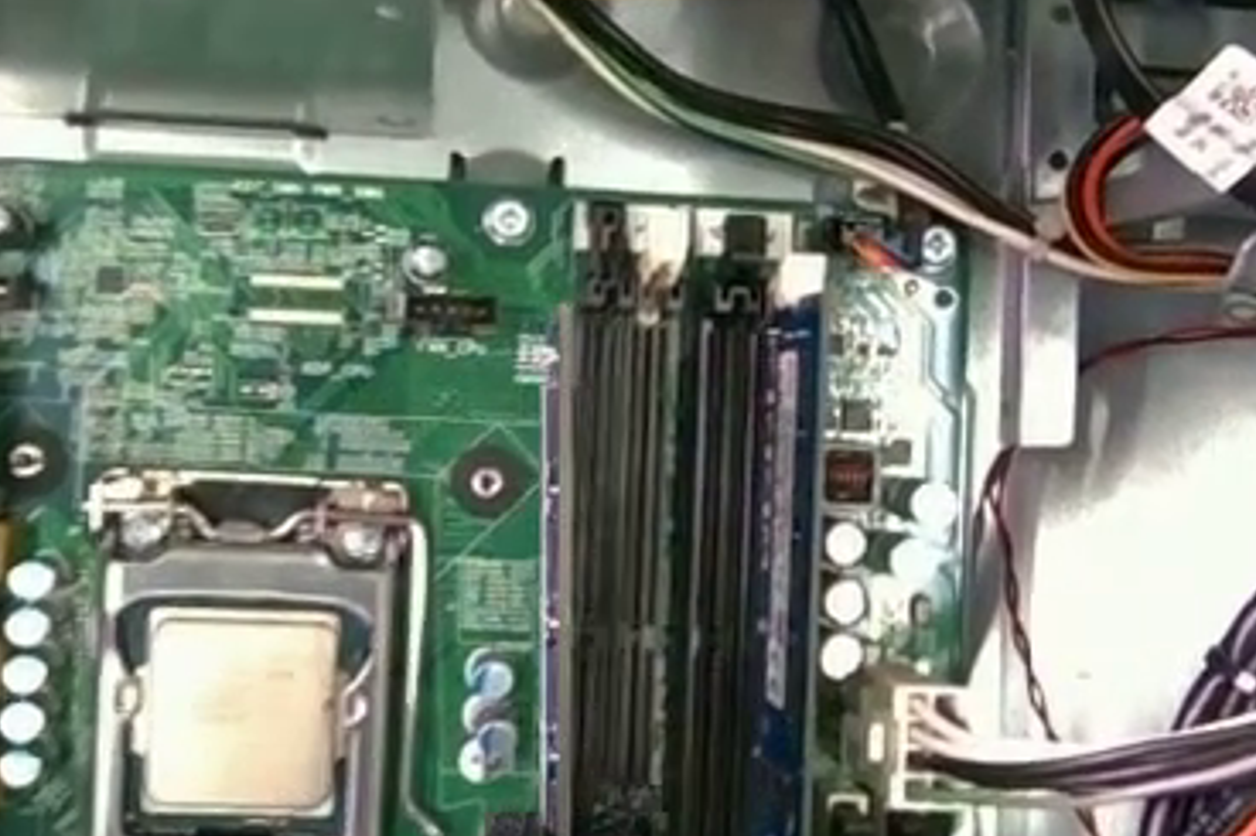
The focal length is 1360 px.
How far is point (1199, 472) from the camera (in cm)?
24.7
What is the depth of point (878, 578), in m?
0.220
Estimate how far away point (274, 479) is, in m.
0.220
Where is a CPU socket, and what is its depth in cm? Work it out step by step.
Location: (261, 592)
Edge pixels: (99, 679), (393, 692)
Apparent span = sqrt((393 - 99)**2 + (692 - 679)**2) = 294 px
True span ~ 4.7 cm
Depth = focal length * true span / apparent span = 1360 * 4.7 / 294 = 21.7 cm
